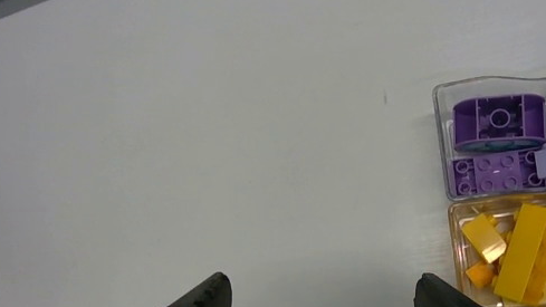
To get the purple lego at (490, 123) to the horizontal middle of the wrist-camera image, which way does it need to be moved sideways?

left

Picture the camera frozen in place: which way must the yellow lego at (519, 284) move to reach the horizontal centre of the image?

left

The yellow lego at (519, 284) is the goal: which vertical direction on screen gets the purple lego at (490, 123) there?

down

So the gripper opens to 7 cm. Is the purple lego at (490, 123) too wide for it?

no

